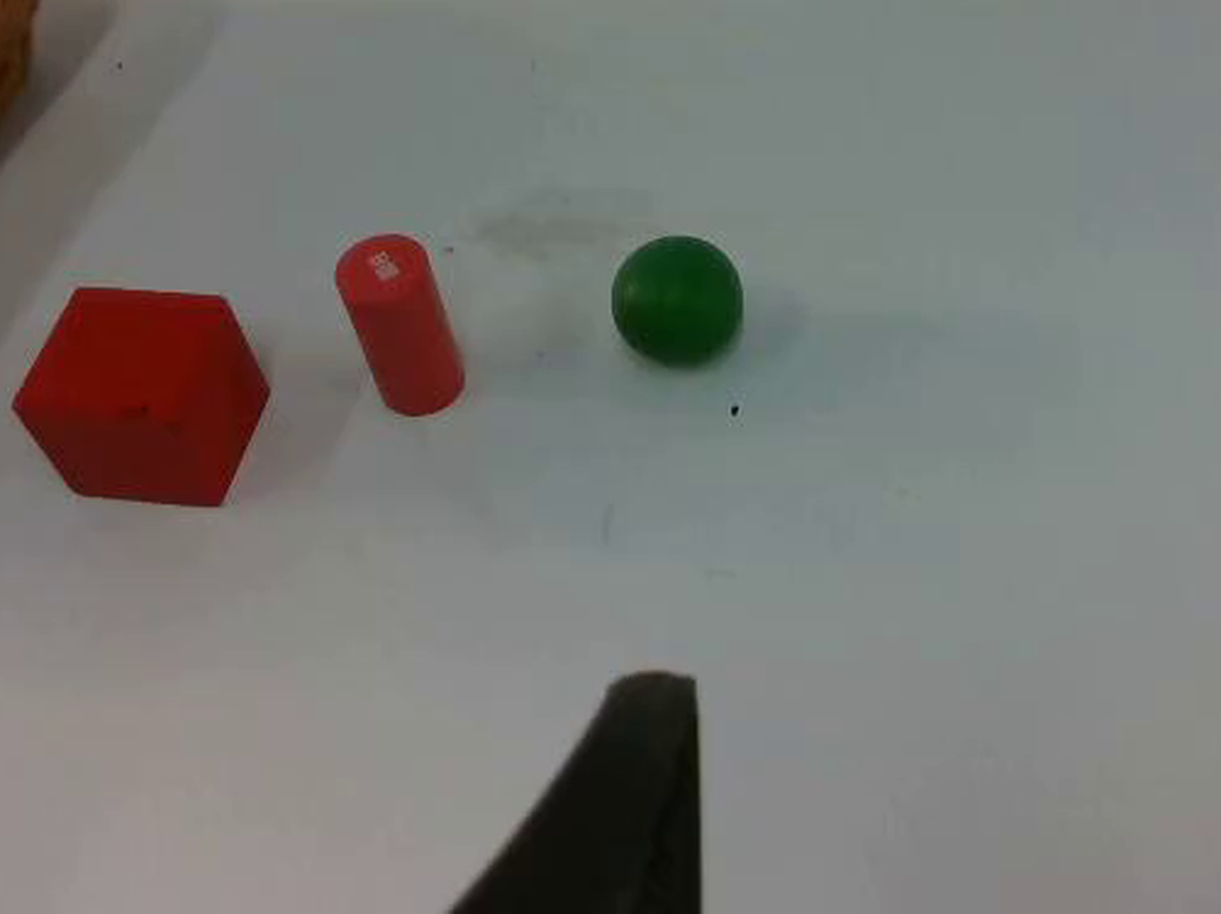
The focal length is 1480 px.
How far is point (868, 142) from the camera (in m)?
0.573
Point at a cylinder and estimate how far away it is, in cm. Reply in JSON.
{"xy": [388, 291], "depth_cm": 45.0}
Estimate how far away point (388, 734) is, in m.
0.418
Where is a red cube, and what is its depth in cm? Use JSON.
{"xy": [145, 388], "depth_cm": 43.9}
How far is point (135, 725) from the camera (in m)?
0.422
